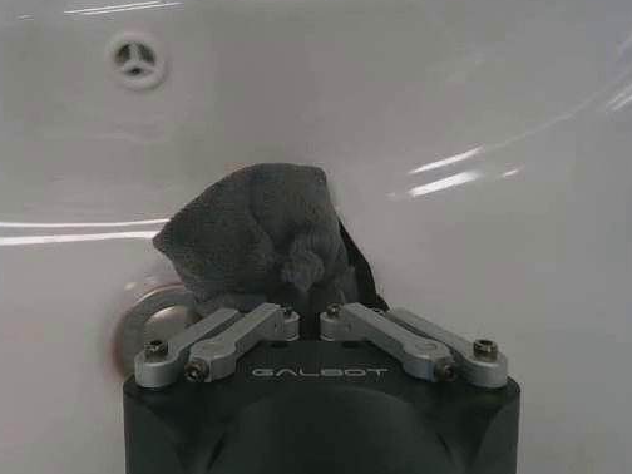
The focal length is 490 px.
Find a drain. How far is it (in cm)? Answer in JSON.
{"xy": [136, 57], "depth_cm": 23.1}
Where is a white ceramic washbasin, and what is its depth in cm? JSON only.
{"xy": [478, 69], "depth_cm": 23.9}
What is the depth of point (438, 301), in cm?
24.4
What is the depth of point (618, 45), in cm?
23.0
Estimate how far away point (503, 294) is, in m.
0.24
